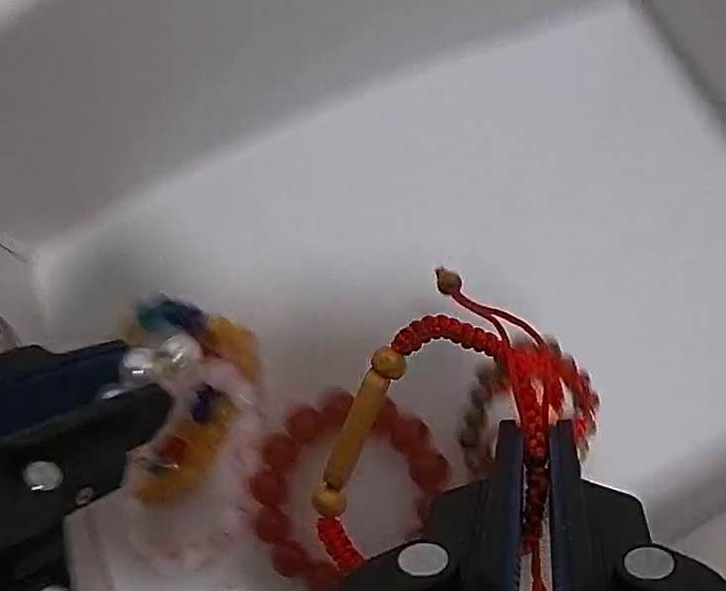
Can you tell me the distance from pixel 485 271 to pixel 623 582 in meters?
0.170

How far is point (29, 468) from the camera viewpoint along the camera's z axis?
10.5cm

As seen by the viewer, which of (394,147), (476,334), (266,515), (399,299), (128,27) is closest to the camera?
(476,334)

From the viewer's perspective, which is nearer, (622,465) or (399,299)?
(622,465)

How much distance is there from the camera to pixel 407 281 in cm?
23.7

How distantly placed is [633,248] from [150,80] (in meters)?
0.200

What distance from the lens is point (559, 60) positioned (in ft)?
0.832

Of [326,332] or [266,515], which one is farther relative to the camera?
[326,332]

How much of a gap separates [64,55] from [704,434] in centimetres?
27.0

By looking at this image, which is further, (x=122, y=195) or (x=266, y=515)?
(x=122, y=195)

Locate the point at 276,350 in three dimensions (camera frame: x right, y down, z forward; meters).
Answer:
(-0.034, 0.021, 0.239)

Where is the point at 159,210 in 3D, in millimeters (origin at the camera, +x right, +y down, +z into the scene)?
(-95, -37, 270)

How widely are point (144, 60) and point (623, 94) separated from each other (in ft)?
0.656

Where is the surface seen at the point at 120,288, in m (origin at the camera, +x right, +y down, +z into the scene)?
(-0.111, -0.003, 0.263)

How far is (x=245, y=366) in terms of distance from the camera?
0.757 ft

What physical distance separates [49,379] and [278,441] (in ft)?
0.335

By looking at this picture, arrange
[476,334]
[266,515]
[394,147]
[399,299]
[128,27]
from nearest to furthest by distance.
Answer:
[476,334] < [128,27] < [266,515] < [399,299] < [394,147]

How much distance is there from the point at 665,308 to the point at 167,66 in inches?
8.34

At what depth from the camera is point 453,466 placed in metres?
0.211

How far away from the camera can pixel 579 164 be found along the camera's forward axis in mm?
237

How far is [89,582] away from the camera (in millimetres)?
214

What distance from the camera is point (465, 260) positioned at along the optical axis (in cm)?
23.5

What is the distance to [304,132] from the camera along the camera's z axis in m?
0.266
